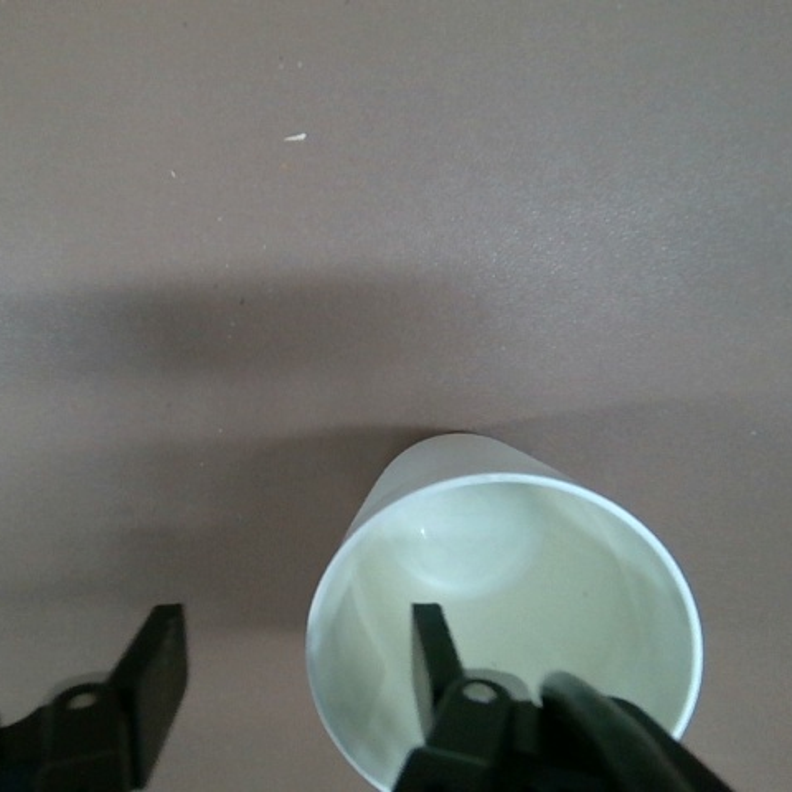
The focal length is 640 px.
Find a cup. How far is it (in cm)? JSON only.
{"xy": [550, 581], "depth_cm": 18.1}
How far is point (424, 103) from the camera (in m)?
0.186
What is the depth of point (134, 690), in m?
0.121
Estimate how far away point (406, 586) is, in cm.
20.1
